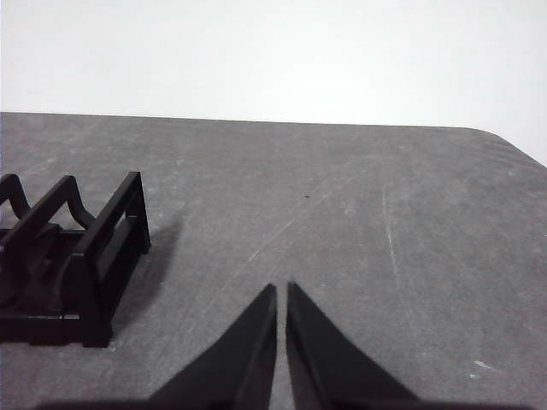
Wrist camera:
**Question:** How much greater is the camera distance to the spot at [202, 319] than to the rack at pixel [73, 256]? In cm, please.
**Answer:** 6

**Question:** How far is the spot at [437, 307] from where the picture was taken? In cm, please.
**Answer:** 31

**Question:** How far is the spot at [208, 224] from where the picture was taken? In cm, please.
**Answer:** 40

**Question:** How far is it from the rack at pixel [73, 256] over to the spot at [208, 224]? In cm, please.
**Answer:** 18

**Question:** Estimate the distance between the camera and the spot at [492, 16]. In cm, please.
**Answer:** 63

